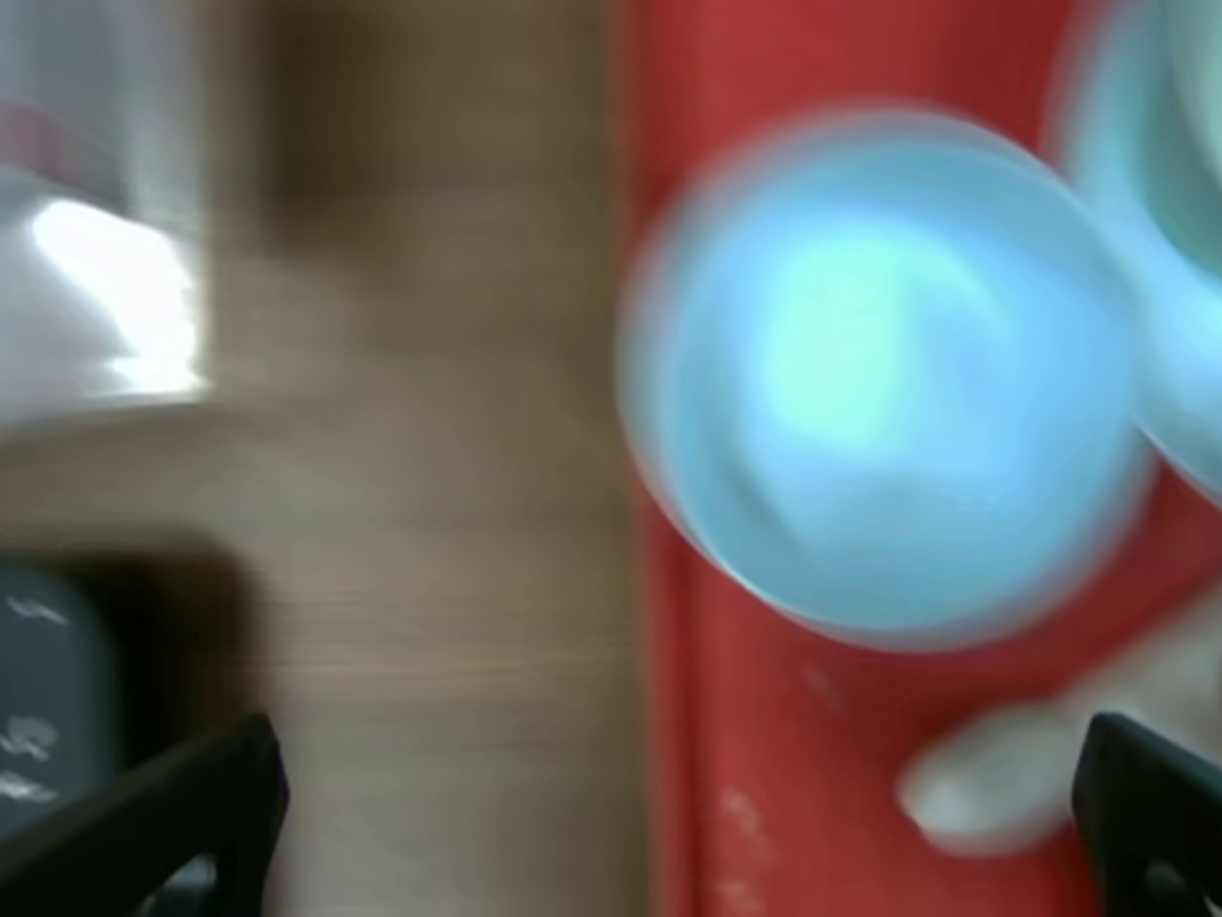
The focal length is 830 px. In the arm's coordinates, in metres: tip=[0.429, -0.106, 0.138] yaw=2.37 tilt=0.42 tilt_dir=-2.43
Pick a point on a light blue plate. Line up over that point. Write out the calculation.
Light blue plate: at (879, 357)
Where the gripper would land: (661, 559)
Gap right in the image ≈ 0.061 m
Gap up in the image ≈ 0.059 m
Image right, in the arm's axes = (cos(yaw), sin(yaw)) = (cos(2.37), sin(2.37)) = (-0.717, 0.697)
Image up, in the arm's axes = (-sin(yaw), cos(yaw)) = (-0.697, -0.717)
Move = gap right × image right + gap up × image up = 0.061 × (-0.717, 0.697) + 0.059 × (-0.697, -0.717) = (-0.085, 0.000) m
Goal = tip + move = (0.429, -0.106) + (-0.085, 0.000) = (0.344, -0.106) m
Distance to move = √((-0.085)² + 0.000²) = 0.085 m
Already lined up (within 0.02 m)? 0.085 ≥ 0.02, so no
